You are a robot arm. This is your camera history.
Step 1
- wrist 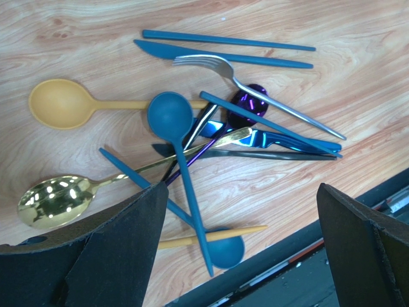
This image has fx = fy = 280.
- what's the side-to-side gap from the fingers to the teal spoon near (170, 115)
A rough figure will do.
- 7 cm to the left
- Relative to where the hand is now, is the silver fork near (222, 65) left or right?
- Left
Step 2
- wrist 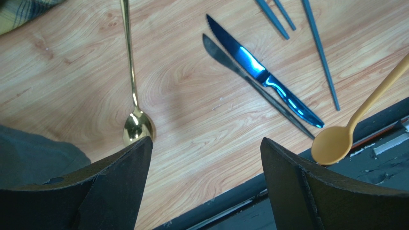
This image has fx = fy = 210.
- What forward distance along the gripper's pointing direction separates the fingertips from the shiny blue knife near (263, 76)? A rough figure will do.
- 14 cm
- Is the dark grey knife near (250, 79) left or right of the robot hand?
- Right
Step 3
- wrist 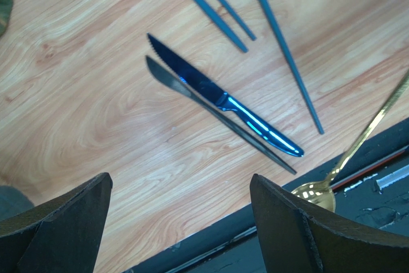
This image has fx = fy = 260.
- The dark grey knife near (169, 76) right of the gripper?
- No
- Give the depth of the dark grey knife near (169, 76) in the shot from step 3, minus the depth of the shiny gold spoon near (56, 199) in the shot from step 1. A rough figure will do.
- 7 cm
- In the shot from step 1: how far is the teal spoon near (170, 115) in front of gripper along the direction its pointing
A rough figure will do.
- 11 cm
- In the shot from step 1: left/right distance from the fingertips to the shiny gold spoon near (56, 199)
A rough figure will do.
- 15 cm to the left
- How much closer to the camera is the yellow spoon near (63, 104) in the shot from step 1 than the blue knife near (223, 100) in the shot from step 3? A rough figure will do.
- 6 cm
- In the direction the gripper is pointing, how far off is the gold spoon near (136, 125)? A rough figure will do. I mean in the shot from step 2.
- 8 cm
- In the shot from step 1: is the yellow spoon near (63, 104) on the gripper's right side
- No
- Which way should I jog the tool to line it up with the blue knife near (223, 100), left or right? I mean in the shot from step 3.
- Right
